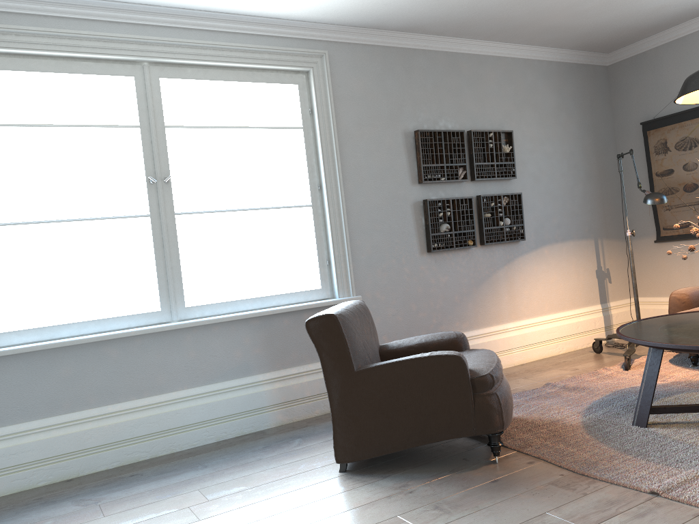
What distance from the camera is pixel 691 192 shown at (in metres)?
5.33

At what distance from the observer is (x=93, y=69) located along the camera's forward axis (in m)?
3.65

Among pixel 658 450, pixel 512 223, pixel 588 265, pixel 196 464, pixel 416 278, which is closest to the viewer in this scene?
pixel 658 450

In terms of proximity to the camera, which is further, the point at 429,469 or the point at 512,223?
the point at 512,223

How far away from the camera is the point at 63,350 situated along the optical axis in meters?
3.45

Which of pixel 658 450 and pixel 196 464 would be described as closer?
pixel 658 450

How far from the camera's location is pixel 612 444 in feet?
9.55

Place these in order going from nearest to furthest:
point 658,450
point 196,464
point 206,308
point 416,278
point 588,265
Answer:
point 658,450 < point 196,464 < point 206,308 < point 416,278 < point 588,265

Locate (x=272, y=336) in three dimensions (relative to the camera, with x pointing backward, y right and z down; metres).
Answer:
(-4.07, -0.52, 0.52)

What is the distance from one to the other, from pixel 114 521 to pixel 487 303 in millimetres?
3296

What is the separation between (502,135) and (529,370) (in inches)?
78.2

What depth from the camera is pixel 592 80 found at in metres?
5.84

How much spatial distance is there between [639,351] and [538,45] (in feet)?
9.15

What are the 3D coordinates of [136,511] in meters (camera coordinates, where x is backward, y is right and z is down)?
(-2.79, -0.98, 1.17)

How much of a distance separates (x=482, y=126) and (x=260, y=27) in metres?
2.05

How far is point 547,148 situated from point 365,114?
75.7 inches

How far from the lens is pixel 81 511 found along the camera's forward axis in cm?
287

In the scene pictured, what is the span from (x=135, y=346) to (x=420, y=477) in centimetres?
188

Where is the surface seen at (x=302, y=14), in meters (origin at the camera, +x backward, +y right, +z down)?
(-4.12, -0.32, -1.66)

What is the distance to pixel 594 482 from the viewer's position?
8.27ft

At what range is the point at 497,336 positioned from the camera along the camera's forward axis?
16.5 feet

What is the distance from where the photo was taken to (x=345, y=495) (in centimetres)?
270

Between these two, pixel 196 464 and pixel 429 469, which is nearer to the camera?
pixel 429 469
